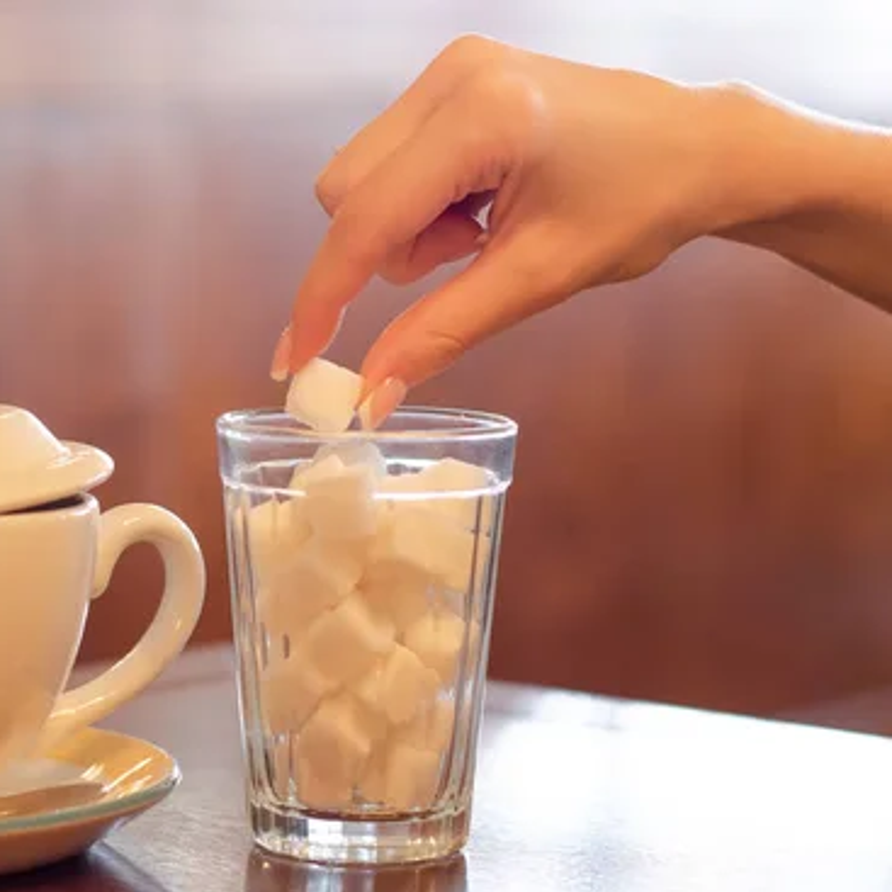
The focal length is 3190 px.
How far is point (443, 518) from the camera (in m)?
0.66
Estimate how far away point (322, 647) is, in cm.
65.8
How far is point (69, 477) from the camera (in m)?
0.65
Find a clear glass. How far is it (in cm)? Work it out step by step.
Pixel: (363, 628)
Edge pixels: (358, 861), (368, 433)
Apparent size = sqrt((368 - 358)^2 + (861 - 433)^2) = 428 px
Physical size ≈ 8.9 cm
Distance from the camera = focal length * physical size / apparent size = 3190 * 8.9 / 428 = 66.3 cm
